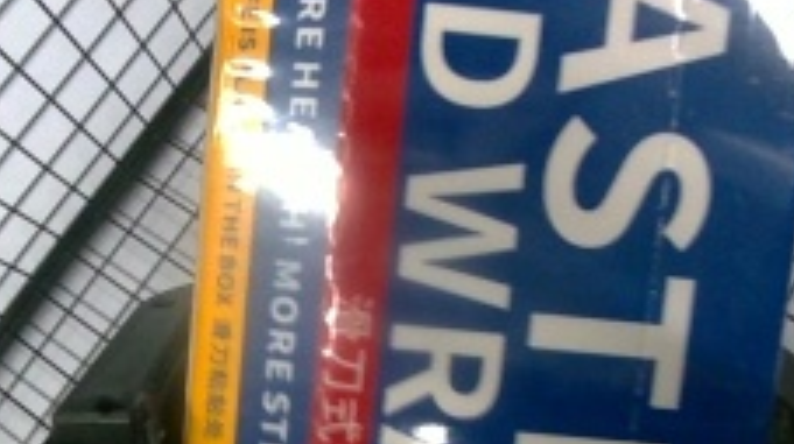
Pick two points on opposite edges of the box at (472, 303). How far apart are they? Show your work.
Physical span ≈ 4.4 cm
Opposite edges: (200, 282), (783, 327)
Span in the image = √((783 - 200)² + (327 - 282)²) = 585 px
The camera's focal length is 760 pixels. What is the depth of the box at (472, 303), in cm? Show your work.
Depth = focal length × physical span / span in the image = 760 × 4.4 / 585 = 5.7 cm
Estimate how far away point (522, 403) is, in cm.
5.7
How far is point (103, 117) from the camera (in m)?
0.186
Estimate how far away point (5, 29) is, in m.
0.149
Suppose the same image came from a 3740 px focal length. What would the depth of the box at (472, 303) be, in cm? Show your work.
Depth = focal length × physical span / span in the image = 3740 × 4.4 / 585 = 28.1 cm
